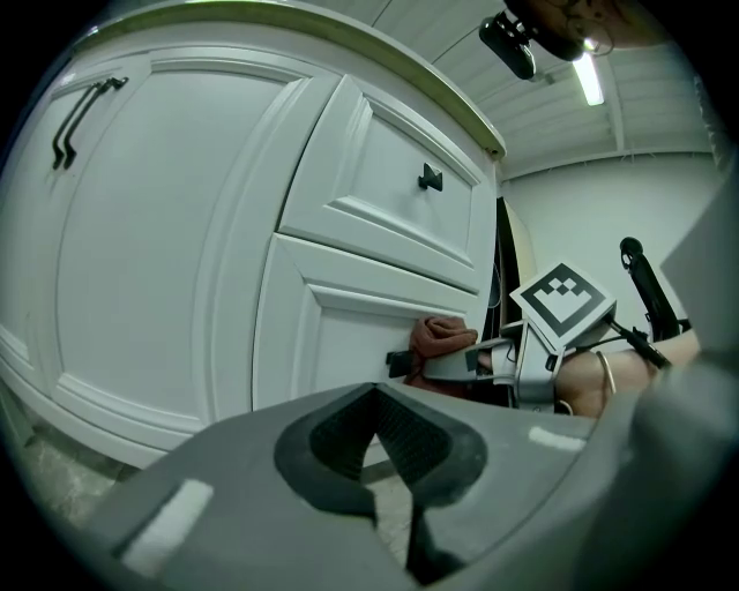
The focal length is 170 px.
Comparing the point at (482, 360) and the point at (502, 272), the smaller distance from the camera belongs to the point at (482, 360).
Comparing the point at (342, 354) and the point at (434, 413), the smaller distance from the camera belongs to the point at (434, 413).
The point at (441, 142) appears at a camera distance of 7.5 inches.
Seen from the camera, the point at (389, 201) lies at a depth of 6.7 inches.
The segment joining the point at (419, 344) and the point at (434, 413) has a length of 4.6 inches.
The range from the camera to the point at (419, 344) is 7.1 inches.
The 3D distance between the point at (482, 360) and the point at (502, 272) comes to 71.9 inches.
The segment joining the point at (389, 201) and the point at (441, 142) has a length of 5.8 inches.
